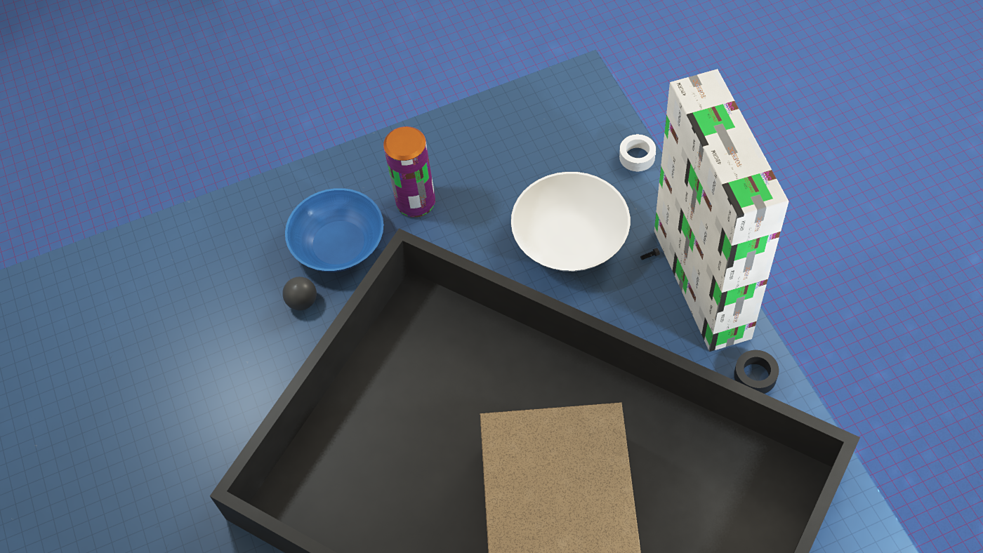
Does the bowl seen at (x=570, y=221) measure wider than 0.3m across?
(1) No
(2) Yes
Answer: 1
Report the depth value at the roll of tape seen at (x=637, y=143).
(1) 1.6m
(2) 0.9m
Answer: 1
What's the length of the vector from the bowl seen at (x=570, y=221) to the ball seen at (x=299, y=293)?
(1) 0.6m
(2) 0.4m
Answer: 2
